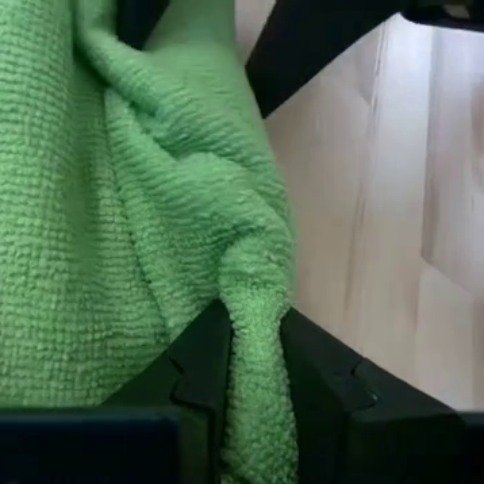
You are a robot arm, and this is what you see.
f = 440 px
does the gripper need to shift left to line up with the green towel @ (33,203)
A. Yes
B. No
A. Yes
